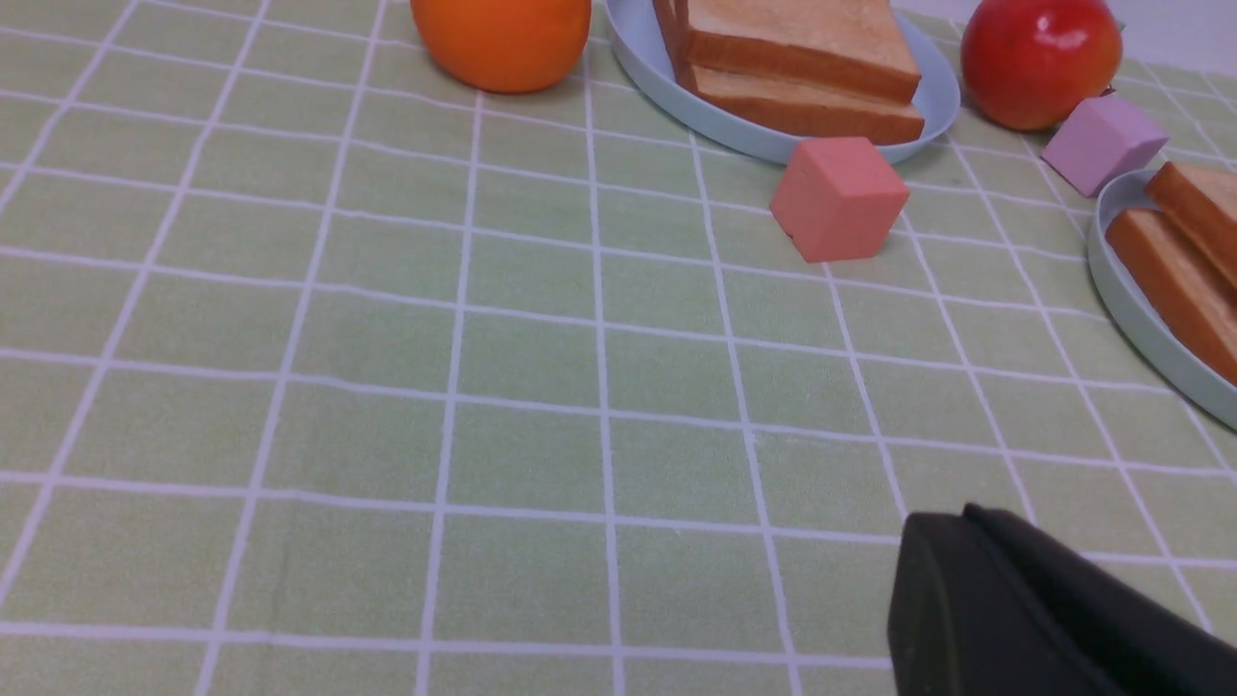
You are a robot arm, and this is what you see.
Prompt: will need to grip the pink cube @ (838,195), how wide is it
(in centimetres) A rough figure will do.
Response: 5

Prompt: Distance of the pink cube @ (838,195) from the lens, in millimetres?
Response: 332

